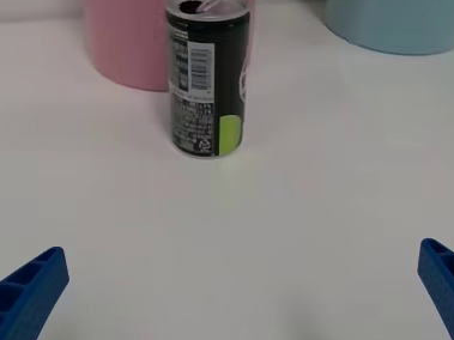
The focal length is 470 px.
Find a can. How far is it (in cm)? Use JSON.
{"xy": [207, 38], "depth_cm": 27.5}
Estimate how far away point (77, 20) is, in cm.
51.4
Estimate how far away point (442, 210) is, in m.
0.289
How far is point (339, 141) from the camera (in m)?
0.348
